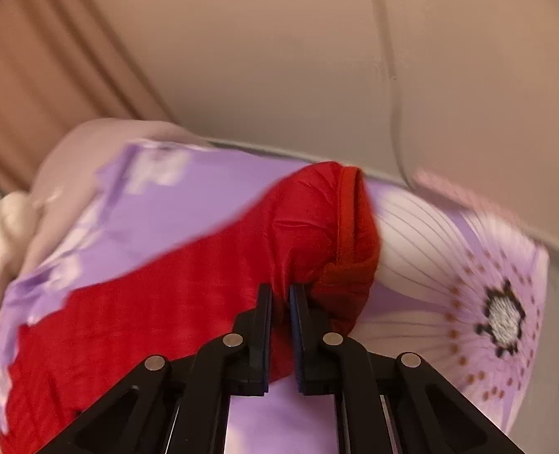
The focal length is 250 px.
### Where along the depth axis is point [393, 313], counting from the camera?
0.17 m, roughly.

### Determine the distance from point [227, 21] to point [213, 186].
I get 0.50 m.

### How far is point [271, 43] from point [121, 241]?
0.54 m

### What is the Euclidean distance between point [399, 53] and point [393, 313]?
Approximately 0.46 m.

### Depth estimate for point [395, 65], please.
That's 0.39 m.

